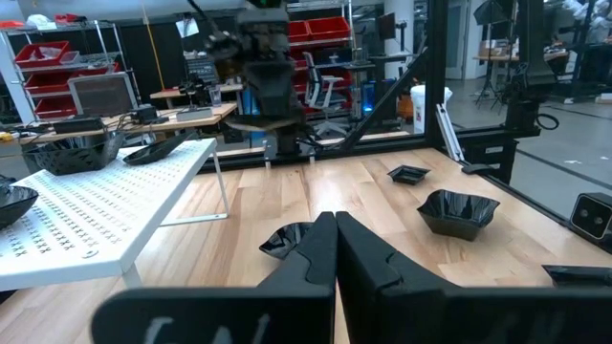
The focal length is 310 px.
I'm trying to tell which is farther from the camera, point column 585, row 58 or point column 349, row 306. Point column 585, row 58
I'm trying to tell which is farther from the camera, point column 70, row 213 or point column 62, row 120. Point column 62, row 120
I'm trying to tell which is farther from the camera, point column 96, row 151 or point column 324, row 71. Point column 324, row 71
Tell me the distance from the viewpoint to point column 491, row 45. 4.03 m
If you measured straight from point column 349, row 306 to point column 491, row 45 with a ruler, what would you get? 4.94 m
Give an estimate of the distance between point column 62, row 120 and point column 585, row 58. 5.27 m
